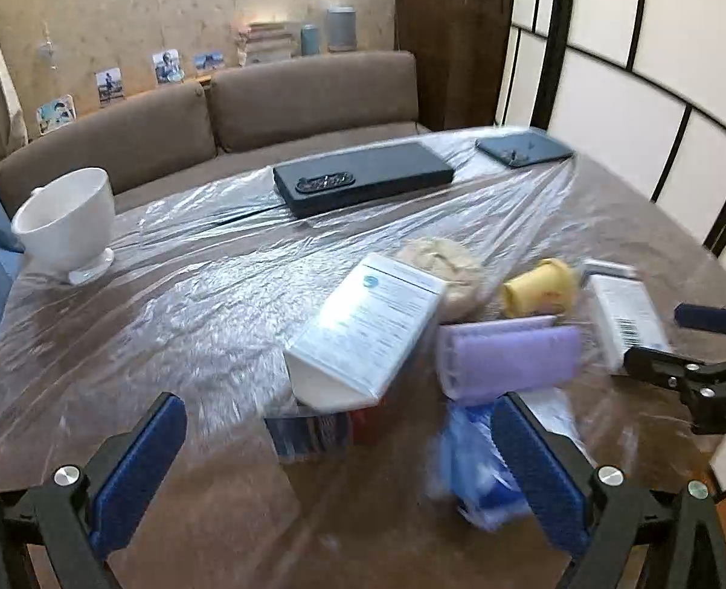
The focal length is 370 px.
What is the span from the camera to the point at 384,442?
6.45 inches

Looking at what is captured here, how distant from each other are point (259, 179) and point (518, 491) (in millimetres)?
322

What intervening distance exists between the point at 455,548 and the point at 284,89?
1.515 meters

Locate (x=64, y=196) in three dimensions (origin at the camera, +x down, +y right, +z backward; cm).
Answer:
(-8.1, -23.8, -21.9)

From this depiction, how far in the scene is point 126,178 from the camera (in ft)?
3.766

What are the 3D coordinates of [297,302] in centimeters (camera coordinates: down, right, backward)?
(0.5, -4.0, -22.2)

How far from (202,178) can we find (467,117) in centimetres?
129.6

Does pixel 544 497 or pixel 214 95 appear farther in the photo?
pixel 214 95

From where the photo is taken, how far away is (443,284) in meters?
0.175

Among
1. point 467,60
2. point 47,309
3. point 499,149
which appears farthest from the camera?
point 467,60

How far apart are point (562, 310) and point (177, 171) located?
143.2 cm

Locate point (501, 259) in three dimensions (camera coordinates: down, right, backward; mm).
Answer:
(-26, 101, -257)

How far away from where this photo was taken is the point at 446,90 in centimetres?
153.8

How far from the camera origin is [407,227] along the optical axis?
0.914ft

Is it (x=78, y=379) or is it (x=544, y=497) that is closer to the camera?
(x=544, y=497)

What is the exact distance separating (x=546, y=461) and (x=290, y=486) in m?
0.115

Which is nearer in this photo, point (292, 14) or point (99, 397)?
point (99, 397)

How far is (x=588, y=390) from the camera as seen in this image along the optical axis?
18.2 cm

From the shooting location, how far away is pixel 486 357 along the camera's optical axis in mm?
154

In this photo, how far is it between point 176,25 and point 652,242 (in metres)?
1.731

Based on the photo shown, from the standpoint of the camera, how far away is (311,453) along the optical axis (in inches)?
5.99

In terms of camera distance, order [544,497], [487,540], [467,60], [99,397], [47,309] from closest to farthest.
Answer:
[544,497] < [487,540] < [99,397] < [47,309] < [467,60]

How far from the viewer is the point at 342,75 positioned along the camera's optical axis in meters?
1.348
